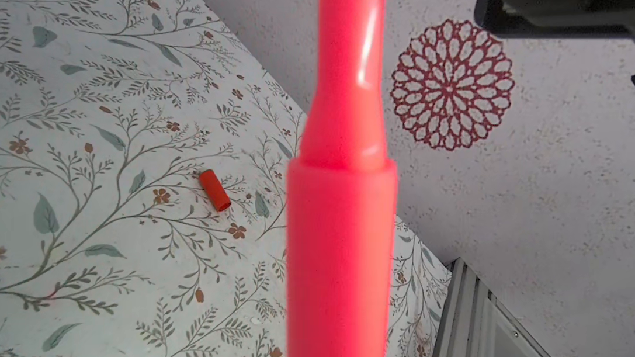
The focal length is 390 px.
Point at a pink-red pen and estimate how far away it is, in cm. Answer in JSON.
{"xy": [332, 180], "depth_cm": 5.0}
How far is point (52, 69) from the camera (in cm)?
35.8
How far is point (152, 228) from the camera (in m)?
0.332
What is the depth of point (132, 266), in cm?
30.3
